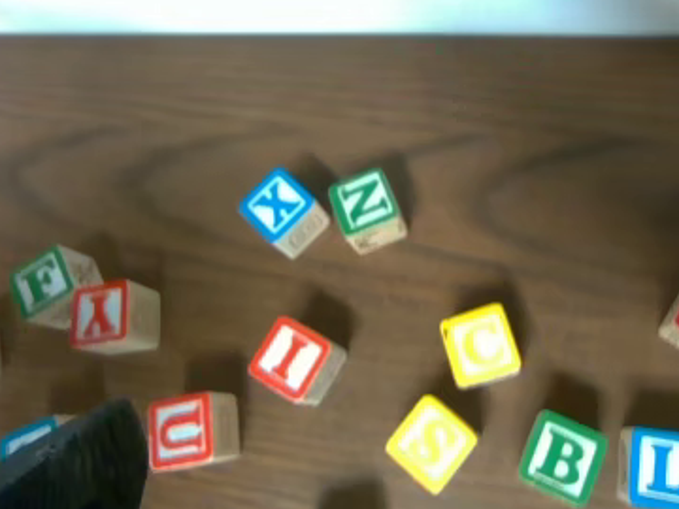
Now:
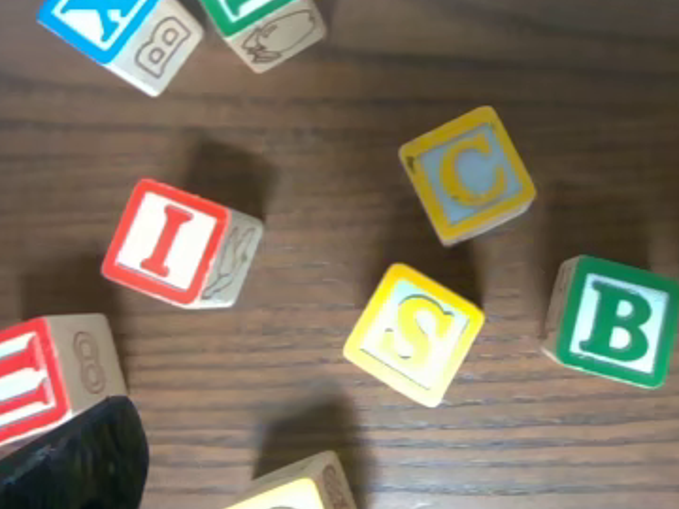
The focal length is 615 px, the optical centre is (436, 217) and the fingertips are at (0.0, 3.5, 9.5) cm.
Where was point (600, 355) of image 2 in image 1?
[548, 477]
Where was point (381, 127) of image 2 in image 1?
[433, 301]
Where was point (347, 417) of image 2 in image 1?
[380, 495]
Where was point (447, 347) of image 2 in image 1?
[451, 457]
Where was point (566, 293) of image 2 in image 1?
[532, 433]
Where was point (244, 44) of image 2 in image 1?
[355, 238]
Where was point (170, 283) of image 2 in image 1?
[288, 385]
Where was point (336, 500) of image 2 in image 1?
out of view
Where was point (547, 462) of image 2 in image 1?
out of view
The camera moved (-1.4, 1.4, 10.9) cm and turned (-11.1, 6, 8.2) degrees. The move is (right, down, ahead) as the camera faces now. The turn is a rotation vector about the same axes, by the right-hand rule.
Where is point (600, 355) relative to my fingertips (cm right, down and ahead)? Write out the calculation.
Same point in image 1: (548, 477)
Lens distortion: small
Corrected for the turn = (548, 477) rotated by (11.1, -6, -8.2) degrees = (503, 331)
Parallax in x = 503 − 600 = -97 px
Pixels from centre = 503 − 436 = 67 px
Depth = (focal length × move right − pixels from centre × move ahead) ÷ parallax = (615 × (-1.4) − 67 × 10.9) ÷ (-97) = (-861 − 730.3) ÷ (-97) = -1591.3 ÷ (-97) = 16.4 cm
Right of the camera = (x − centre x) × depth ÷ focal length = (600 − 436) × 16.4 ÷ 615 = 4.4 cm
Down from the camera = (y − centre y) × depth ÷ focal length = (355 − 217) × 16.4 ÷ 615 = 3.7 cm
Offset = (right, down, depth) − fingertips = (4.4, 3.7, 16.4) − (0.0, 3.5, 9.5) = (4.4, 0.2, 6.9) cm
Between the fingers? no
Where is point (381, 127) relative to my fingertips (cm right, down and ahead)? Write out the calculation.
Same point in image 1: (433, 301)
Lens distortion: small
Corrected for the turn = (433, 301) rotated by (11.1, -6, -8.2) degrees = (372, 186)
Parallax in y = 186 − 127 = 59 px
Pixels from centre = 186 − 217 = -31 px
Depth = (focal length × move down − pixels from centre × move ahead) ÷ parallax = (615 × 1.4 − (-31) × 10.9) ÷ 59 = (861 − (-337.9)) ÷ 59 = 1198.9 ÷ 59 = 20.3 cm
Right of the camera = (x − centre x) × depth ÷ focal length = (381 − 436) × 20.3 ÷ 615 = -1.8 cm
Down from the camera = (y − centre y) × depth ÷ focal length = (127 − 217) × 20.3 ÷ 615 = -3.0 cm
Offset = (right, down, depth) − fingertips = (-1.8, -3.0, 20.3) − (0.0, 3.5, 9.5) = (-1.8, -6.5, 10.8) cm
Between the fingers? no
